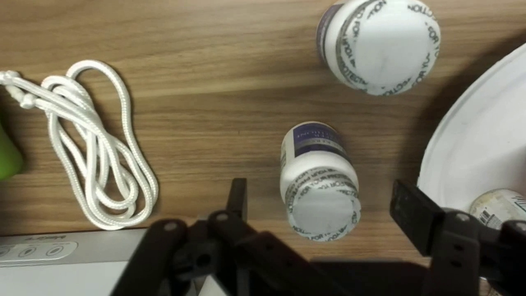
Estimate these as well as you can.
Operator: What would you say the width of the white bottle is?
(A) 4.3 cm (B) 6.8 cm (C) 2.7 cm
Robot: A
